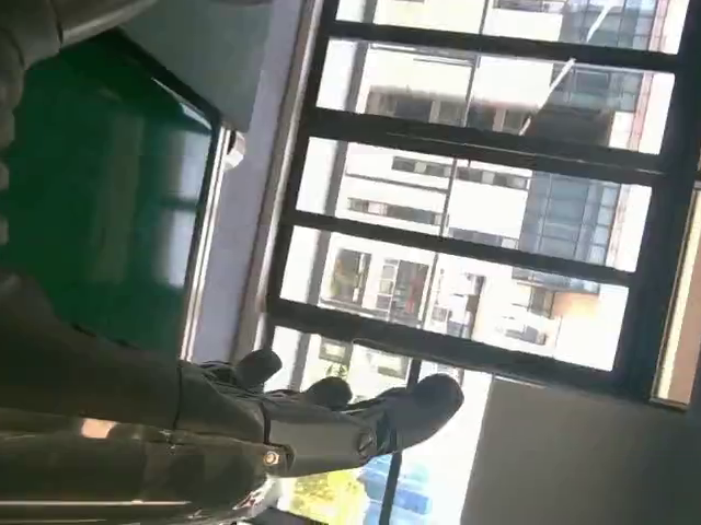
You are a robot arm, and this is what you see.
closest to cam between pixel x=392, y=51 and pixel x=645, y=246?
Pixel x=645, y=246.
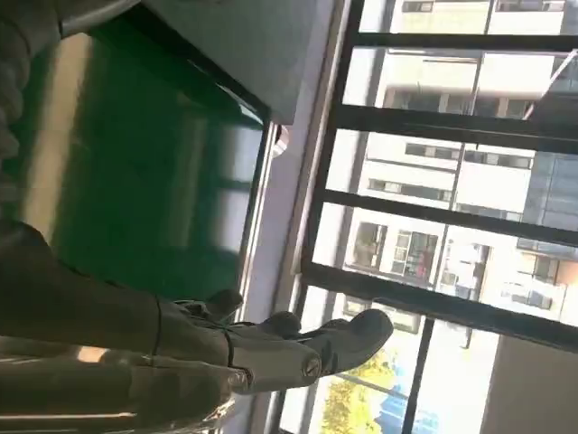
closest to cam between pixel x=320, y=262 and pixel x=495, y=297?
Pixel x=495, y=297.
